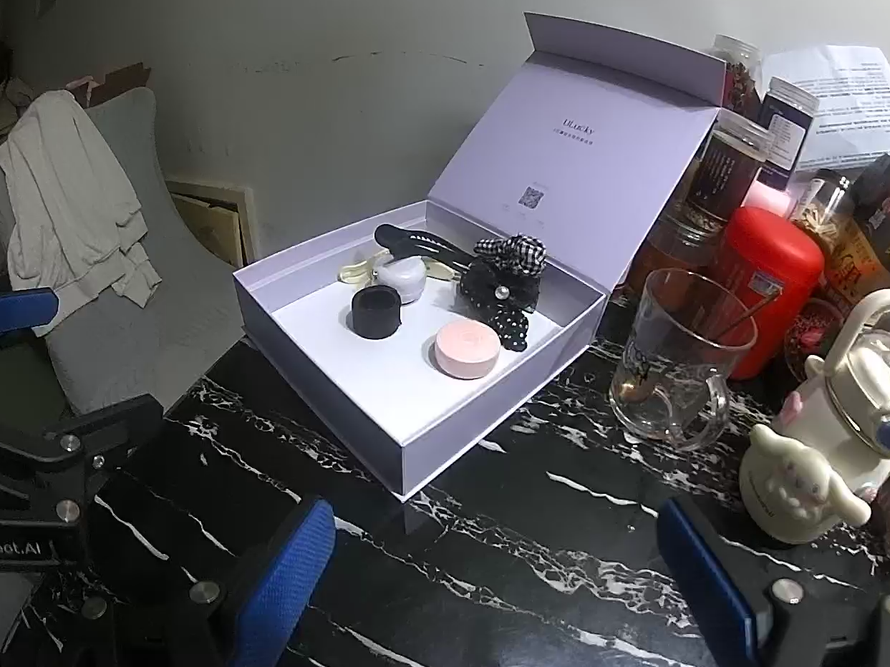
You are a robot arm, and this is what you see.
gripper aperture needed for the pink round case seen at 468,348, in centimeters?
Approx. 5.3 centimeters
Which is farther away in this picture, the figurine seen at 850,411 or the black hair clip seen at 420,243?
The black hair clip
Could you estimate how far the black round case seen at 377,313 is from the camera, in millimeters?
Approx. 347 millimeters
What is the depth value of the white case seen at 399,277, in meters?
Approx. 0.373 meters
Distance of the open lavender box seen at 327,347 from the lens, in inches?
Approx. 13.7 inches
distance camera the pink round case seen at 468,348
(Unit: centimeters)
Approx. 33.9 centimeters
